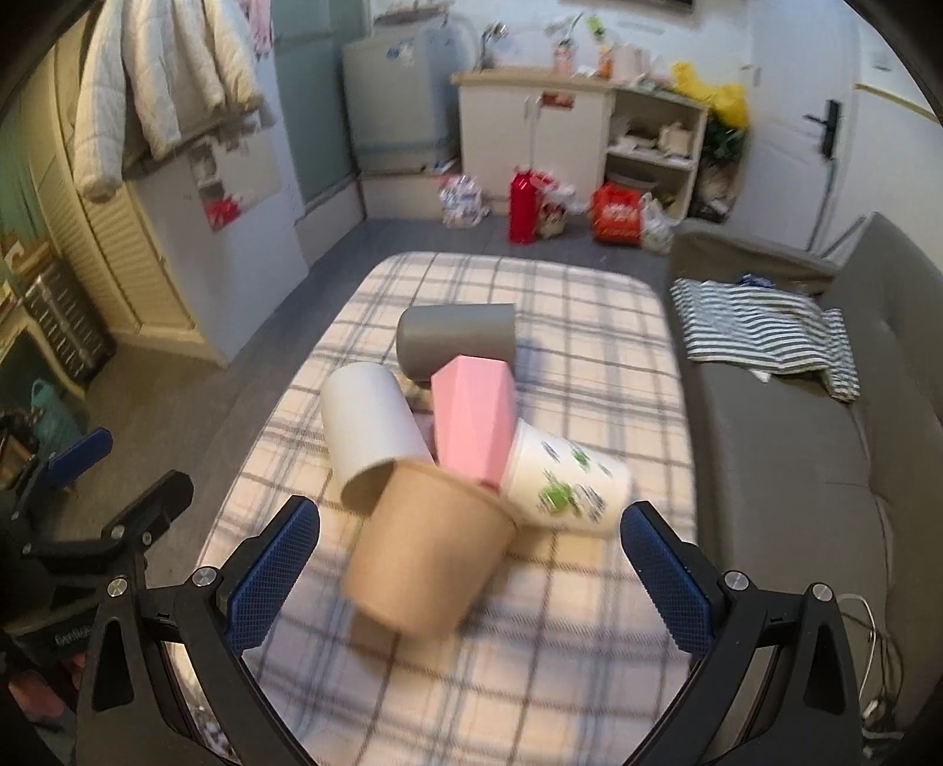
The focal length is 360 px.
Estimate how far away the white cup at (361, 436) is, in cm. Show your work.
True size ≈ 6.5 cm
Opposite edges: (328, 451), (413, 415)
Size in the image = √((413 − 328)² + (451 − 415)²) = 92 px
Depth = focal length × true size / size in the image = 360 × 6.5 / 92 = 25.4 cm
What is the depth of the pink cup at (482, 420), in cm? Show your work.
True size ≈ 5.9 cm
Opposite edges: (434, 424), (516, 418)
Size in the image = √((516 − 434)² + (424 − 418)²) = 82 px
Depth = focal length × true size / size in the image = 360 × 5.9 / 82 = 25.9 cm
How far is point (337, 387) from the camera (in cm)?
25.8
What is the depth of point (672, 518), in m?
0.245
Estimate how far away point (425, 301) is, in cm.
42.8
